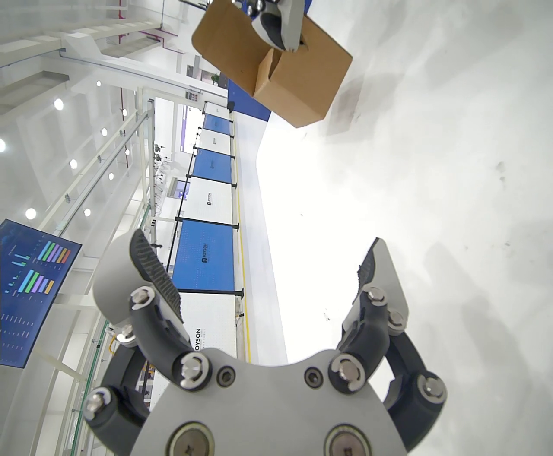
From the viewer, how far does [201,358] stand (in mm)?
61

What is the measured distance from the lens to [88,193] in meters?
4.412

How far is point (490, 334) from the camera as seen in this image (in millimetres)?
114

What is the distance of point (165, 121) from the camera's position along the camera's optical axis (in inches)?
257.63

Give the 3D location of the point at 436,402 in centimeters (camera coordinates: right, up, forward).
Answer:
(5.5, -5.5, 6.2)

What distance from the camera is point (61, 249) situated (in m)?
2.554

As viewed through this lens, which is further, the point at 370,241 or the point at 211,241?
the point at 211,241

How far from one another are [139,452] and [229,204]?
176.07 inches

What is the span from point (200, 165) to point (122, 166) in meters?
3.268

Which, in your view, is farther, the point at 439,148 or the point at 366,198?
the point at 366,198

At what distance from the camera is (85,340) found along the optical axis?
5193mm

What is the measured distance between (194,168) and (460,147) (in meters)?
5.132

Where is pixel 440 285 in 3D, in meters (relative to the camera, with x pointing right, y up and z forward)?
(0.127, -0.038, 0.148)

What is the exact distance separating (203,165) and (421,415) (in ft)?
17.614

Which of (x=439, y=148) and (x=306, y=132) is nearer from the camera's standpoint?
(x=439, y=148)

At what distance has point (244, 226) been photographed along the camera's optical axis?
3659 mm

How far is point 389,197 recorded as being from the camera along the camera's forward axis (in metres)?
0.202

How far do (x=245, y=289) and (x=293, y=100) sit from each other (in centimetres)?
300.3

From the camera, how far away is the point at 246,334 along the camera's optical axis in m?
2.684

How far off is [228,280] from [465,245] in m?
3.300

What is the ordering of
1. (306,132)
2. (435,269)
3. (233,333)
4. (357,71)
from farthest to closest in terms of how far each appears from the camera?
(233,333) > (306,132) > (357,71) > (435,269)

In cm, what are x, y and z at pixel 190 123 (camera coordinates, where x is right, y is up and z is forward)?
(-254.8, 358.1, 659.5)

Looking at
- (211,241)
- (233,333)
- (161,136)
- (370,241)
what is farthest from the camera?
(161,136)
